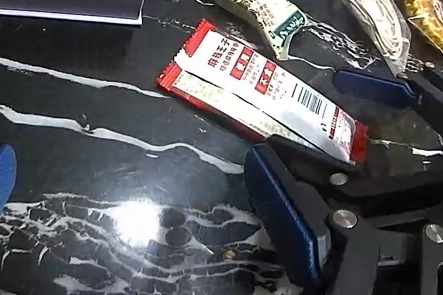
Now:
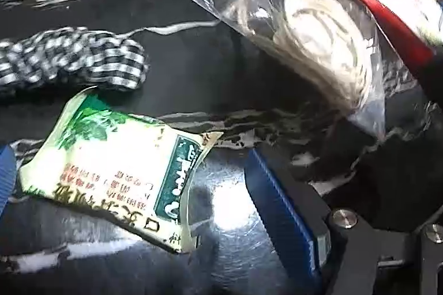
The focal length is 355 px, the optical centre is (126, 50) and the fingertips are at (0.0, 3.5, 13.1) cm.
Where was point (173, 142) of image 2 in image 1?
[294, 11]
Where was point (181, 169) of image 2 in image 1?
[293, 22]
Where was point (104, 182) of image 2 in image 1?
[257, 3]
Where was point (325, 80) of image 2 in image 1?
[373, 32]
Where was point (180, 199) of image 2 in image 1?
[288, 32]
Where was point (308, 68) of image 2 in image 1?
[366, 22]
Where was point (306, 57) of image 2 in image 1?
[366, 16]
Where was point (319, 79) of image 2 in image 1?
[370, 30]
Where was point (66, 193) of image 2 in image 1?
out of view
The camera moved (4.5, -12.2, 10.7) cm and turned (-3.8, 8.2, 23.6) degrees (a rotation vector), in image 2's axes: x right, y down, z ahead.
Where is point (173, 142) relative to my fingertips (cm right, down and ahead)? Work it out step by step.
Same point in image 1: (294, 11)
Lens distortion: too large to triangulate
Estimated depth ≈ 13.6 cm
Right of the camera = (x - centre x) × depth / focal length = (173 - 126) × 13.6 / 355 = 1.8 cm
Down from the camera = (y - centre y) × depth / focal length = (142 - 50) × 13.6 / 355 = 3.5 cm
From the fingertips = (right, down, depth) - fingertips = (1.8, 3.5, 13.6) - (0.0, 3.5, 13.1) = (1.8, 0.0, 0.5) cm
Is that point where the fingertips would close? yes
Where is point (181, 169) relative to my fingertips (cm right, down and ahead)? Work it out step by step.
Same point in image 1: (293, 22)
Lens distortion: too large to triangulate
Estimated depth ≈ 13.0 cm
Right of the camera ≈ 2.1 cm
Down from the camera ≈ 4.6 cm
From the fingertips = (right, down, depth) - fingertips = (2.1, 4.6, 13.0) - (0.0, 3.5, 13.1) = (2.1, 1.1, -0.1) cm
Is that point where the fingertips would close? maybe
